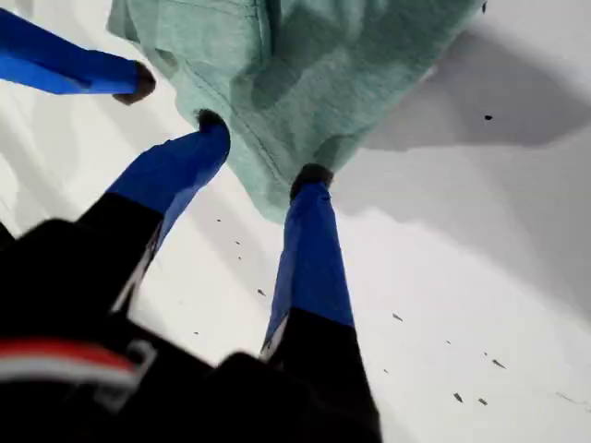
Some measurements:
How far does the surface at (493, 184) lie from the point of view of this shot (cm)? 13.9 cm.
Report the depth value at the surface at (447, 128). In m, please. 0.140 m, roughly.
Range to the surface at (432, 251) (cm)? It's about 16.6 cm away.
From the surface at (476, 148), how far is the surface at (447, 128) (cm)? Estimated: 1.1 cm.
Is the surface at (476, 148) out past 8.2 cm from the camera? yes
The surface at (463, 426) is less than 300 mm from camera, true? yes
